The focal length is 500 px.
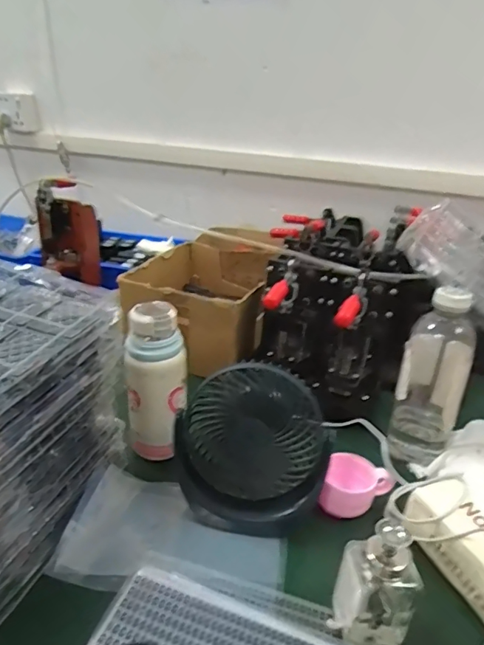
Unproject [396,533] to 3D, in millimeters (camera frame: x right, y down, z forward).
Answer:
(127, 174, 405)

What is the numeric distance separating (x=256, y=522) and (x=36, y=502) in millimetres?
230

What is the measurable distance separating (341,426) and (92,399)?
371 mm

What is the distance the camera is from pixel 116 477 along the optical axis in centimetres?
57.4

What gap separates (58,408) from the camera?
0.459m

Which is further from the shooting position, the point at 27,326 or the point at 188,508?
the point at 188,508

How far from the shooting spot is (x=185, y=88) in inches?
50.10

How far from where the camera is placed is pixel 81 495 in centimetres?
54.1

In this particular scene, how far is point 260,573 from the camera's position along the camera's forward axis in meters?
0.491

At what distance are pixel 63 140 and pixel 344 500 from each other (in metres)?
1.129

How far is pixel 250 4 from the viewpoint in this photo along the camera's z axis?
1.046 m

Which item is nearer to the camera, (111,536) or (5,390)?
(5,390)

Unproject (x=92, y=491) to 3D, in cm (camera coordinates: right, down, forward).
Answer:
(-17.0, 19.3, 55.1)

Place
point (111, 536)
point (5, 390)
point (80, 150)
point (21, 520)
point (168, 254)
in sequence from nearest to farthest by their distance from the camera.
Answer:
1. point (5, 390)
2. point (21, 520)
3. point (111, 536)
4. point (168, 254)
5. point (80, 150)

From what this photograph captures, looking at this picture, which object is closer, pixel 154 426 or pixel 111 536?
pixel 111 536

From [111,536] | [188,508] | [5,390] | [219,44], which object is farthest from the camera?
[219,44]

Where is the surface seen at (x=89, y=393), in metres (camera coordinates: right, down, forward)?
(-0.157, 0.074, 0.502)

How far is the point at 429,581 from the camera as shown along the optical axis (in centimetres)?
50.2

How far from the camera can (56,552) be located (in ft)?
1.602

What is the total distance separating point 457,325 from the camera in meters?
0.609

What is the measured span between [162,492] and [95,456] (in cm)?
8.8

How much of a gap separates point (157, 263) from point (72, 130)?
0.658 m

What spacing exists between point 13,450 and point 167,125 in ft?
4.126
